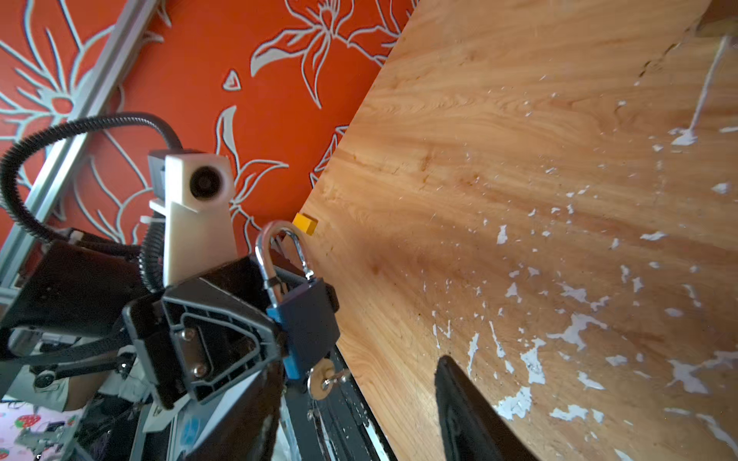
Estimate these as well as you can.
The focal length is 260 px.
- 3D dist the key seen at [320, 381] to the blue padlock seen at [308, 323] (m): 0.033
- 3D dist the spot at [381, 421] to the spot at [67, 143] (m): 0.664
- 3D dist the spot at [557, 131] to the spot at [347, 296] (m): 0.324
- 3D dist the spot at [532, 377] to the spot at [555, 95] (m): 0.269
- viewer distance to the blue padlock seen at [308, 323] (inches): 5.2
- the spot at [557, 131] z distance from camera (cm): 26.6
